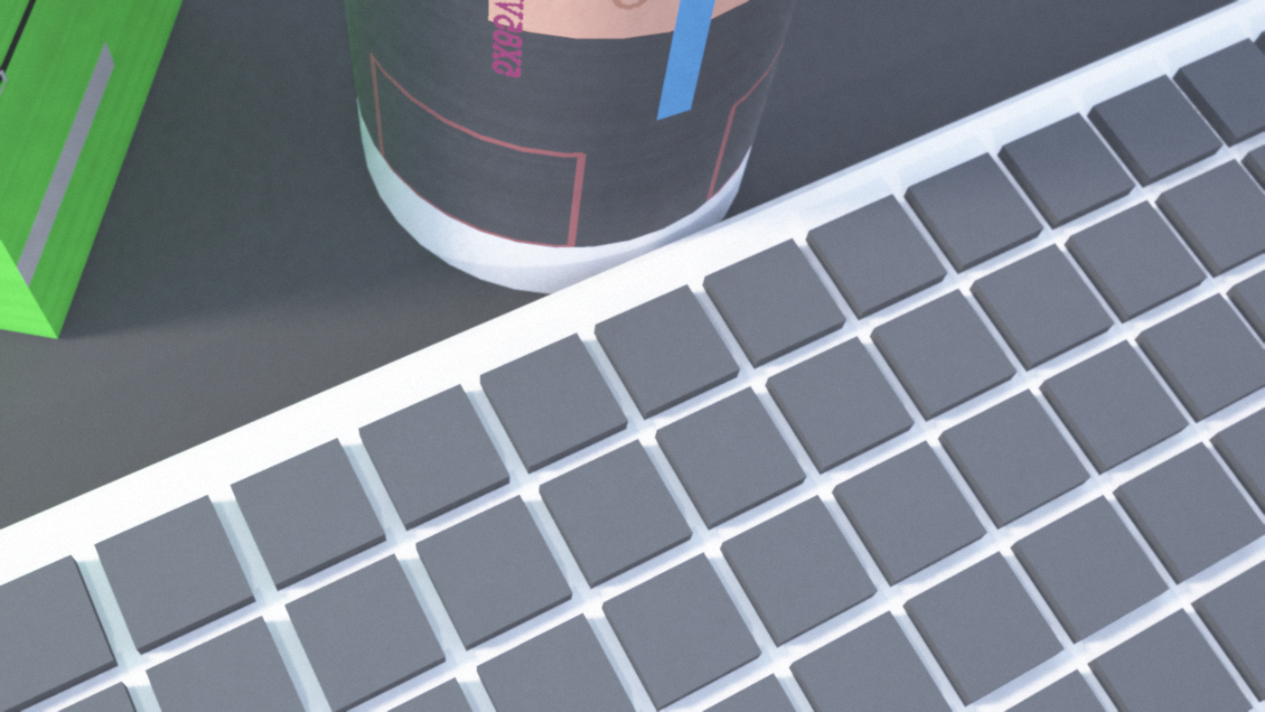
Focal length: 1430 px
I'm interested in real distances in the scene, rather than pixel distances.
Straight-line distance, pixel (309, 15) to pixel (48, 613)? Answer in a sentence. The distance of pixel (309, 15) from pixel (48, 613) is about 11.7 cm.
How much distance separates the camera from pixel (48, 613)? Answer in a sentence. In camera coordinates, pixel (48, 613) has a depth of 18.7 cm.
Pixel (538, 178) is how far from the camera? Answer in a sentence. Pixel (538, 178) is at a depth of 20.4 cm.
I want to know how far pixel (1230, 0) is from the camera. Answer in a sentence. The z-distance from the camera to pixel (1230, 0) is 27.7 cm.
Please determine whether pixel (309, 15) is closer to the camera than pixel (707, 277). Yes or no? No.
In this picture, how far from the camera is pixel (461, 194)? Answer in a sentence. Pixel (461, 194) lies at roughly 21.3 cm from the camera.
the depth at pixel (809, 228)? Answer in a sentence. The z-distance from the camera to pixel (809, 228) is 22.8 cm.
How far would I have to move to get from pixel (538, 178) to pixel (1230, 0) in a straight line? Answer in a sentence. The Euclidean distance from pixel (538, 178) to pixel (1230, 0) measures 15.5 cm.
